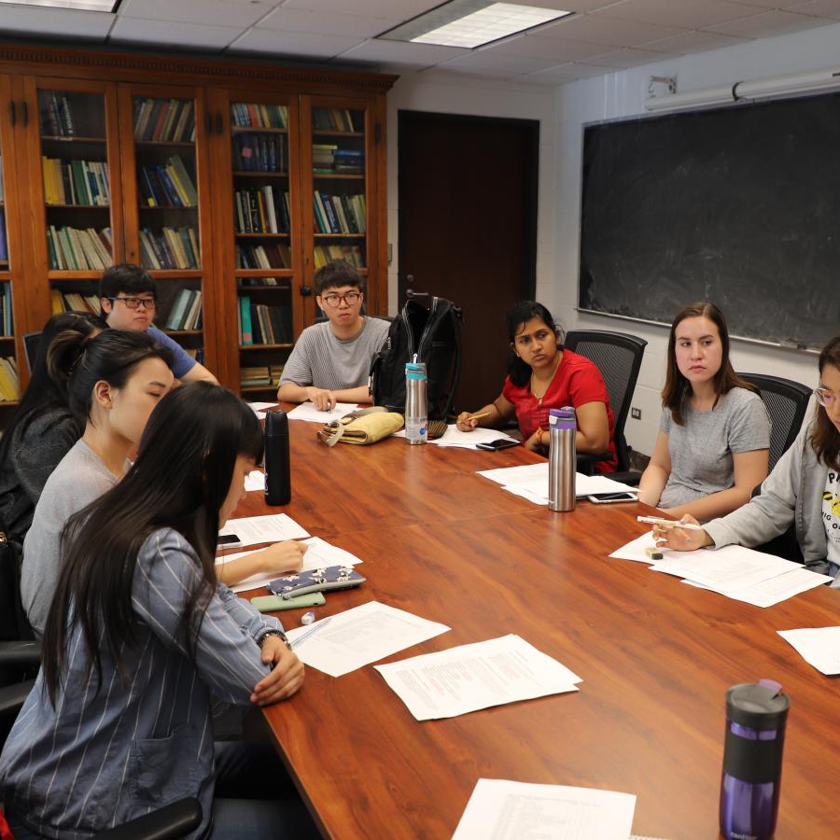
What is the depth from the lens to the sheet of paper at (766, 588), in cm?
198.0
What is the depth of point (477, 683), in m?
1.557
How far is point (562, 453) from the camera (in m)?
2.500
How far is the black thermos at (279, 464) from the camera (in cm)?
255.3
